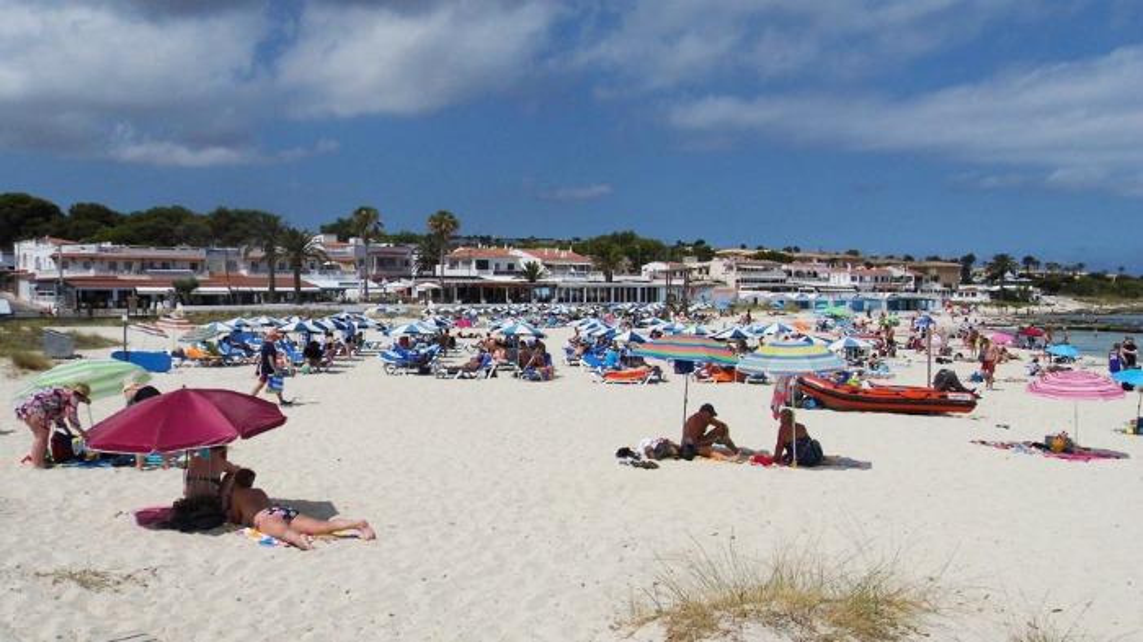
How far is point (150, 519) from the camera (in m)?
7.25
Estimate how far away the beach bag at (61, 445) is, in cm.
909.4
